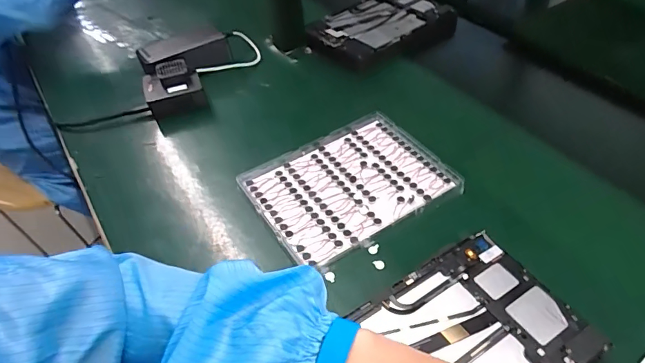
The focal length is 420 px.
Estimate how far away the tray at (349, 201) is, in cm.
49.4
